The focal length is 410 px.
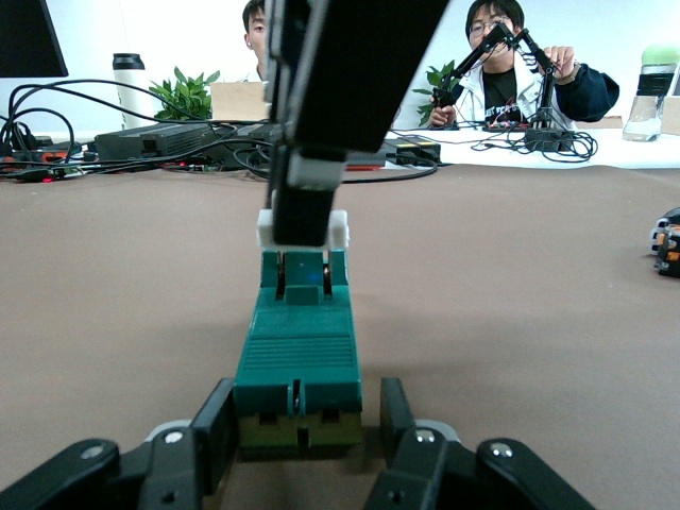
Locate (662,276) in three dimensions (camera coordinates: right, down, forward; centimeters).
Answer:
(21.4, 1.1, 27.3)

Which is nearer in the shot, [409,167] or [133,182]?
[133,182]

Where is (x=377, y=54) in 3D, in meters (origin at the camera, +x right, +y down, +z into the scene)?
(0.009, -0.052, 0.104)

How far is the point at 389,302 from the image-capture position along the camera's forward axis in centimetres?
24.8

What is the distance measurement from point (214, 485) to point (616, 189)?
554 millimetres

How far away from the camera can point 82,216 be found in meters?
0.435

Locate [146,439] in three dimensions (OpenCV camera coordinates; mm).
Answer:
(-73, 66, 151)

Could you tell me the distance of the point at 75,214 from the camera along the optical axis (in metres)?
0.444

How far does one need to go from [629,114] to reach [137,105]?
45.68 inches

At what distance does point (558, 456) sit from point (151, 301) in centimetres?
22.9

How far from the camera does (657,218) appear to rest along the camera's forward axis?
1.277 feet

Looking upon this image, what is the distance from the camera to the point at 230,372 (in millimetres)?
189

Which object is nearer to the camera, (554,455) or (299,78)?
(299,78)

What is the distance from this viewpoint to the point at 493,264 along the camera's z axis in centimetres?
29.8

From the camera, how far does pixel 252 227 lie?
0.387 meters

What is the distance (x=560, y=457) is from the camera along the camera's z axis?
14.2cm

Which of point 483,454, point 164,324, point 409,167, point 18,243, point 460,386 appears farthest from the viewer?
point 409,167

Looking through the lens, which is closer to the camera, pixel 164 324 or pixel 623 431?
pixel 623 431

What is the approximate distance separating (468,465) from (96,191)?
0.581 meters

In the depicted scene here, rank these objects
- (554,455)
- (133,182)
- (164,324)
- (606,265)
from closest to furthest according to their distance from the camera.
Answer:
(554,455) → (164,324) → (606,265) → (133,182)

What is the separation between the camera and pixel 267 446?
0.144 metres

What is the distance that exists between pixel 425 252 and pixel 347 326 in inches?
6.71

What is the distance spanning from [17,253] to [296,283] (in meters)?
0.288
